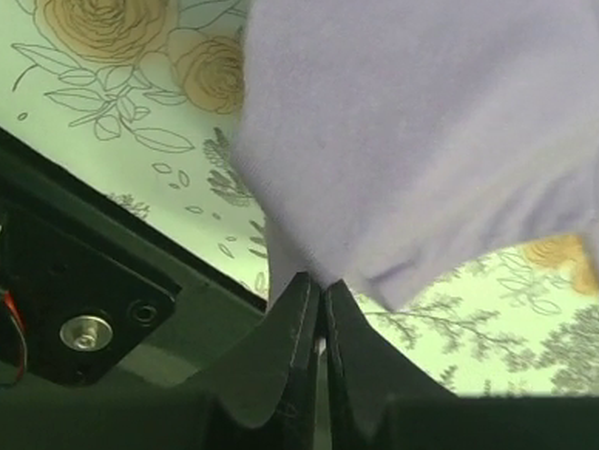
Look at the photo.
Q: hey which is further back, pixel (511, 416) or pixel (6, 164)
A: Pixel (6, 164).
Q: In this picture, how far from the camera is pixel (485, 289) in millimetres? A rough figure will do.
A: Roughly 290 mm.
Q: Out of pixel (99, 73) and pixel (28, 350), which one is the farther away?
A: Pixel (28, 350).
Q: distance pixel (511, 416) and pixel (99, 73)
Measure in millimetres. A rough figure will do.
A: Roughly 189 mm.
